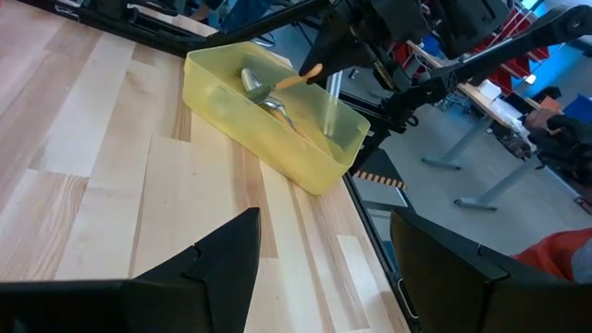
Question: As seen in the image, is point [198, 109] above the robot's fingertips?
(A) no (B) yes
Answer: (B)

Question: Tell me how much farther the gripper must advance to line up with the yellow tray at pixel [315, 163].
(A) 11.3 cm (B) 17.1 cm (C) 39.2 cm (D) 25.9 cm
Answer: (D)

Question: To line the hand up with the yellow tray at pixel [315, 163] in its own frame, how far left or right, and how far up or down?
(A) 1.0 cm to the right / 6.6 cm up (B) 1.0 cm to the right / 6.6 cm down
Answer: (B)

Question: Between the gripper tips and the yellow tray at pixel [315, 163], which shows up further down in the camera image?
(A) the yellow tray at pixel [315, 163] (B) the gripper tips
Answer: (B)

